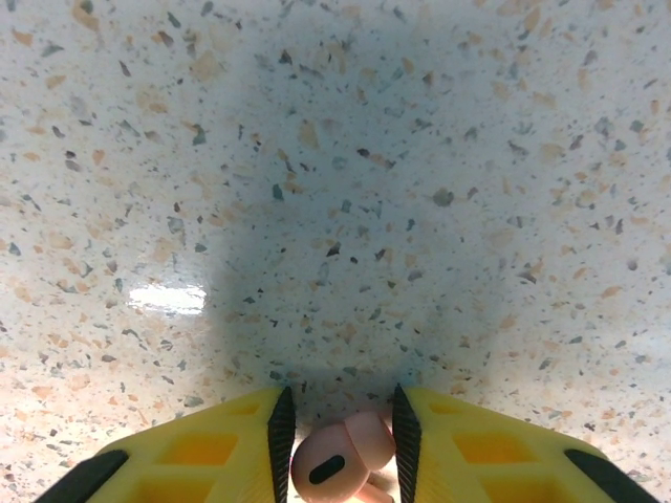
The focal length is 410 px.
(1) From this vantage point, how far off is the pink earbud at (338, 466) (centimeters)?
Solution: 8.6 centimeters
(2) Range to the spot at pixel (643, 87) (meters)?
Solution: 0.070 meters
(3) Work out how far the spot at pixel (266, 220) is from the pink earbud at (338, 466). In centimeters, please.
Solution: 5.4 centimeters
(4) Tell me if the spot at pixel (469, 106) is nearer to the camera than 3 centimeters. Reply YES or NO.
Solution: NO
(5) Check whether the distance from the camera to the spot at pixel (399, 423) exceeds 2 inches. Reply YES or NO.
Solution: YES
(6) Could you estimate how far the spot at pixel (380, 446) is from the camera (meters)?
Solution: 0.088 meters
